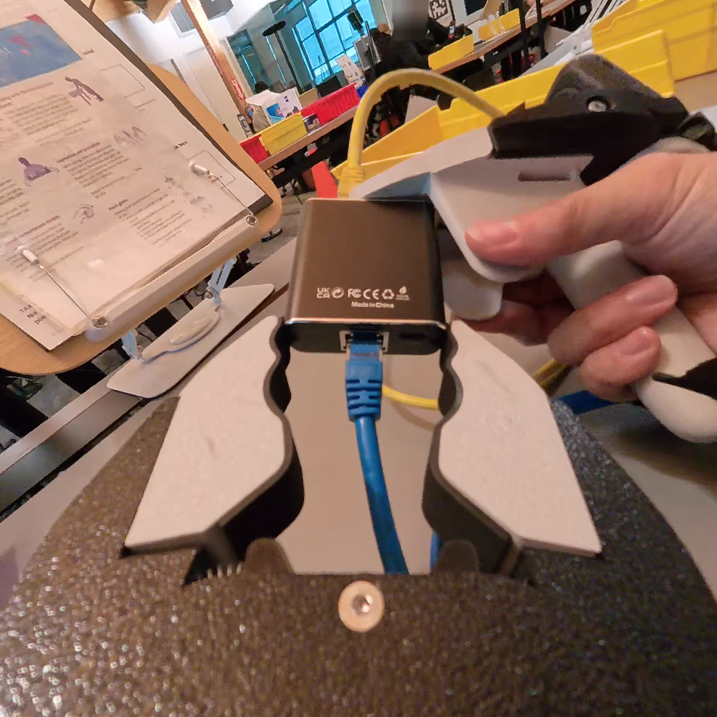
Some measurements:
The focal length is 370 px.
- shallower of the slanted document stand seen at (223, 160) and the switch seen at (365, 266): the switch
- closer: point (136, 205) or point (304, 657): point (304, 657)
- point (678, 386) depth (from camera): 125 millimeters
